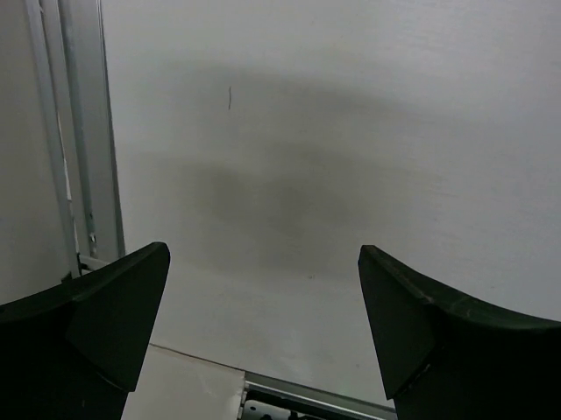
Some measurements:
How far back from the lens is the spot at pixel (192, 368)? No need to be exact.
34 cm.
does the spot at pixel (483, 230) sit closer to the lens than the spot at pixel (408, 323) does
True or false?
False.
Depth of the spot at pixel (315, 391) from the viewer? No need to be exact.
33 cm.
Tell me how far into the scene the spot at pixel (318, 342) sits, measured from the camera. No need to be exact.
30 cm.
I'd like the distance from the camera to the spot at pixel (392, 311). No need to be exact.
11 cm.
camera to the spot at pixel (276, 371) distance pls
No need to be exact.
33 cm.
